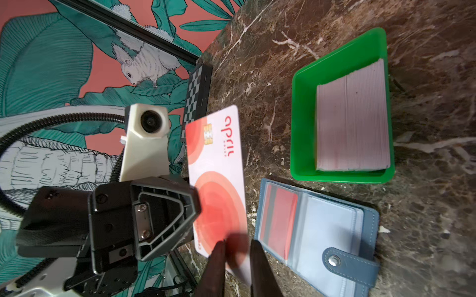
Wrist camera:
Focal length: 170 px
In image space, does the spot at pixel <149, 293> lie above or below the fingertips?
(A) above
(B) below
B
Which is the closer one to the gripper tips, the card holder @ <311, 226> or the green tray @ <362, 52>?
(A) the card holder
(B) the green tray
A
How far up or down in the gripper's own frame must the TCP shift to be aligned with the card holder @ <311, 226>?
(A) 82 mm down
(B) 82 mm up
A
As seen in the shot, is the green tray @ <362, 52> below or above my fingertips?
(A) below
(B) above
B
